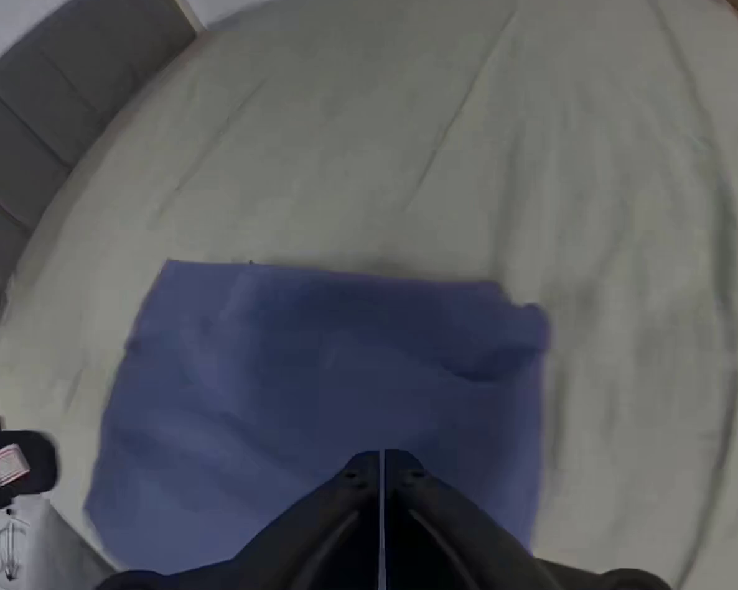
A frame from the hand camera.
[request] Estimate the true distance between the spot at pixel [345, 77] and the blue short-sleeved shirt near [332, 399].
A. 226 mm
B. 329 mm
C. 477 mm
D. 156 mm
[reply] B.
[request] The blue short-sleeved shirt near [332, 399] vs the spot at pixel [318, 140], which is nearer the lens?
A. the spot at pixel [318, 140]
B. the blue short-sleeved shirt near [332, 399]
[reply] B.
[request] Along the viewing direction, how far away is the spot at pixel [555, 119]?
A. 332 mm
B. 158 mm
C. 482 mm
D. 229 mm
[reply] D.
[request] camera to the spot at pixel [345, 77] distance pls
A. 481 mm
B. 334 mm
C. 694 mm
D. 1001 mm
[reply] B.
